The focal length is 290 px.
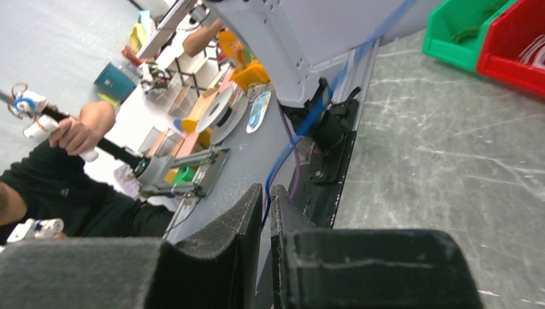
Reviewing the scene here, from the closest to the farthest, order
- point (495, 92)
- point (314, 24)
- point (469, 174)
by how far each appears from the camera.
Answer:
point (469, 174) → point (495, 92) → point (314, 24)

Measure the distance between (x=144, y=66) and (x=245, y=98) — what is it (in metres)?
1.993

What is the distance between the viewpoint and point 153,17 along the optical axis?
3.016m

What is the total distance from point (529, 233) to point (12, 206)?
1238mm

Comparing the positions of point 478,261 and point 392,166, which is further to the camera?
point 392,166

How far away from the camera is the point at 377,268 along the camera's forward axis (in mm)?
31

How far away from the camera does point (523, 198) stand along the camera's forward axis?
0.313m

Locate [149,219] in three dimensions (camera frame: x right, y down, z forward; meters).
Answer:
(-0.435, 0.229, 1.022)

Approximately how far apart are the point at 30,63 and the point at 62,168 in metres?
1.955

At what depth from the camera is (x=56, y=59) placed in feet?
8.113

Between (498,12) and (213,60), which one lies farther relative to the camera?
(213,60)

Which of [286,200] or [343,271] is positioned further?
[286,200]

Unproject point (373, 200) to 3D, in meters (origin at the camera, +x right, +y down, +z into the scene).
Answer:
(0.157, 0.071, 0.443)

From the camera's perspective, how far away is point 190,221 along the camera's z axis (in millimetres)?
794

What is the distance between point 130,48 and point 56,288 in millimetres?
3295

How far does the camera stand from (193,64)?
2.922 metres

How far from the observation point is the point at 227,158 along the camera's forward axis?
85.7 centimetres

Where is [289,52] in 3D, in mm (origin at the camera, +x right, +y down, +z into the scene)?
(23, -141, 398)

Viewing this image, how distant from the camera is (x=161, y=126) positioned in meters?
2.727

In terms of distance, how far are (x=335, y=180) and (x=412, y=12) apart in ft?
1.333

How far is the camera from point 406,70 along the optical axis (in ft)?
1.833

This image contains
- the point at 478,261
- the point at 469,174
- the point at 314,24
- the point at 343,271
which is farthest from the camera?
the point at 314,24

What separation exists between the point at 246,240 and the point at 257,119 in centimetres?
78.2
